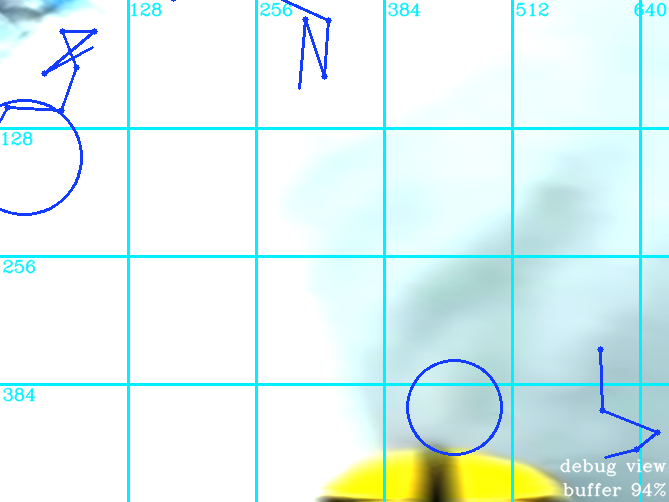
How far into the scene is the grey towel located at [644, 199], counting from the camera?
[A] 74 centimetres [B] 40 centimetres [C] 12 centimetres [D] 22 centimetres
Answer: C
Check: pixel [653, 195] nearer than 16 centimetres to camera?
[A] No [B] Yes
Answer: B
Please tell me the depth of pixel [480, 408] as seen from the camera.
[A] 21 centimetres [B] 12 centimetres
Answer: B
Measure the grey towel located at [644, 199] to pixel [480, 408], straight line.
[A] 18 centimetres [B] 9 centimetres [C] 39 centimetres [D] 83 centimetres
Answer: B
